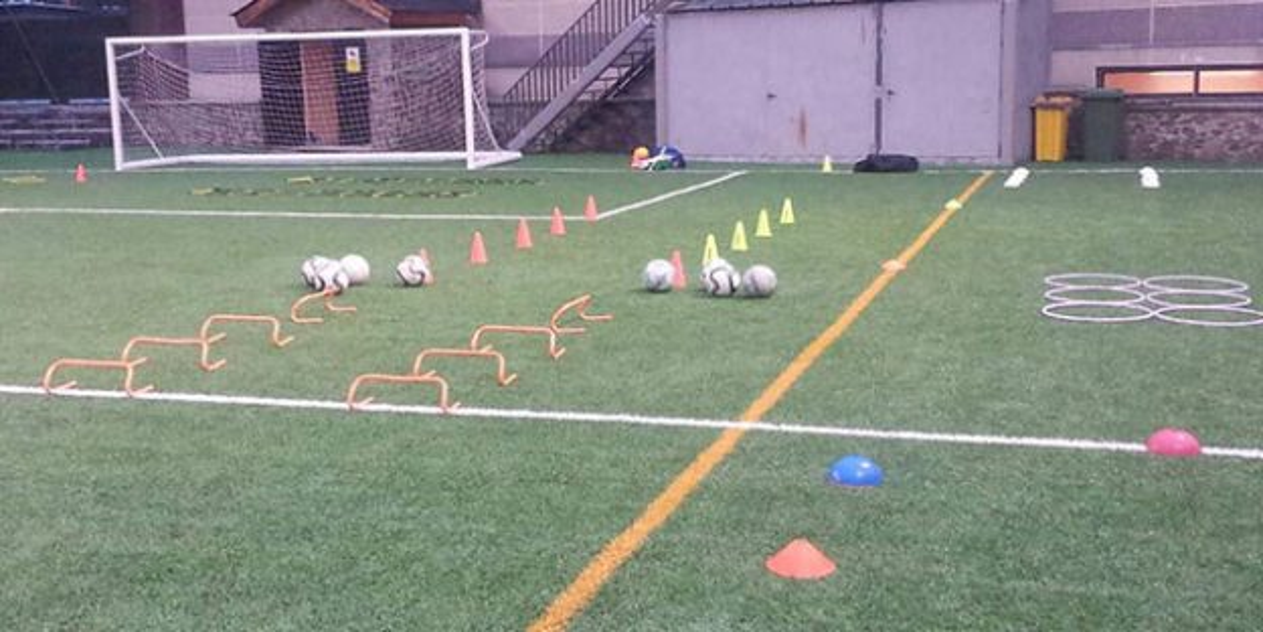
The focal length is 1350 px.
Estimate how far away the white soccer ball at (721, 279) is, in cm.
975.8
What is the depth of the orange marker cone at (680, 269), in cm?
1039.8
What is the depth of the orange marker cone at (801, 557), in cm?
443.4
